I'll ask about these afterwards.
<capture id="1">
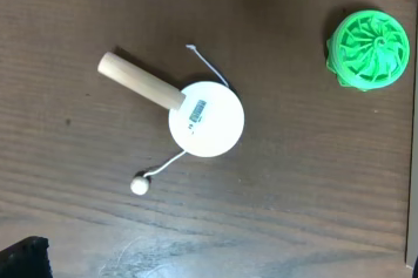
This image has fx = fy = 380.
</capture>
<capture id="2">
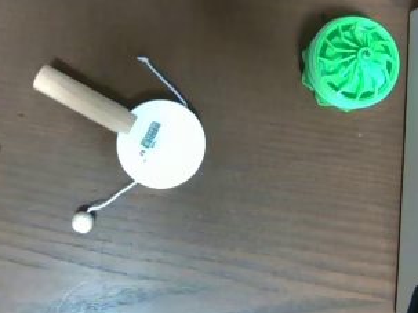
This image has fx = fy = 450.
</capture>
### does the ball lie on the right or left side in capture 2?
left

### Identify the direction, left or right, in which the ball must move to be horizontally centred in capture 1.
left

